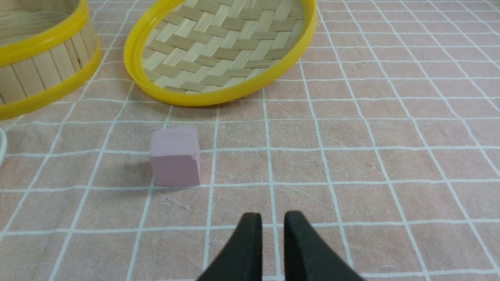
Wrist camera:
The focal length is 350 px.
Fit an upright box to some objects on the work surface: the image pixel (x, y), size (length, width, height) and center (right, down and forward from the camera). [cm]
1. pink cube: [175, 155], [3.6, 3.2, 3.5], [-5.6, 1.5, 28.0] cm

